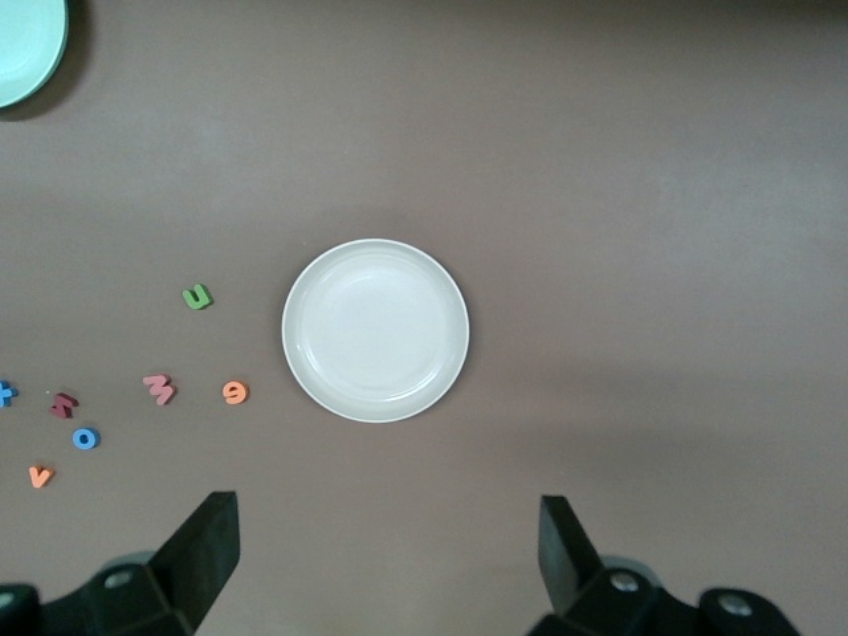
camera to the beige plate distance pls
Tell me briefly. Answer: The beige plate sits 56.4 centimeters from the camera.
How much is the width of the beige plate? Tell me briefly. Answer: To fit around the beige plate, the fingers should spread 20.1 centimeters.
